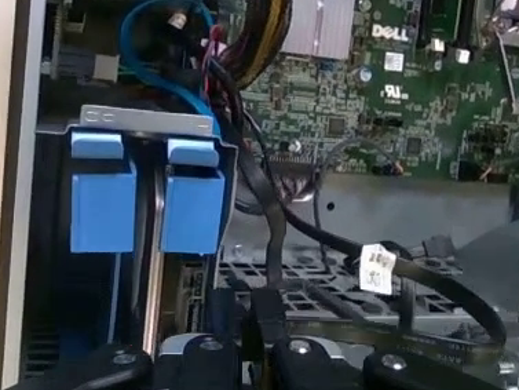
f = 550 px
(1) Which direction, left or right, would you tug the white tag at pixel (377,262) to get it nearer the middle of the image?
Solution: Left
(2) If the camera were level and pointing due north, would the white tag at pixel (377,262) be toward the west or east?
Solution: East
